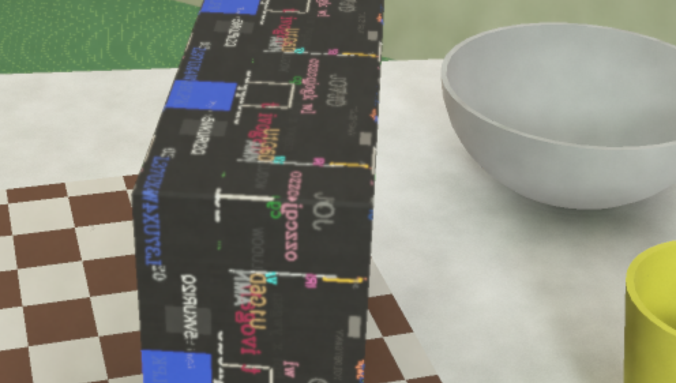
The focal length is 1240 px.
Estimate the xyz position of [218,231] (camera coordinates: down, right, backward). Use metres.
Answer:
(0.009, -0.026, -0.272)

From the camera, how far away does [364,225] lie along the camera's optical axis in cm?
26.9

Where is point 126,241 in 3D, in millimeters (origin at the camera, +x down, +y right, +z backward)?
(25, -104, -611)

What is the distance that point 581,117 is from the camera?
2.349 feet

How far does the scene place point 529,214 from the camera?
647mm

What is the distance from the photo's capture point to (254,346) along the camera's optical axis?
0.288m

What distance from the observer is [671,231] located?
2.093ft

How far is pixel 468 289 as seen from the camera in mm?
587

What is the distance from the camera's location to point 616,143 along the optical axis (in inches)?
27.68

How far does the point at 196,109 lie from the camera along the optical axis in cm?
30.2

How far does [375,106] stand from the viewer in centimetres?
30.6
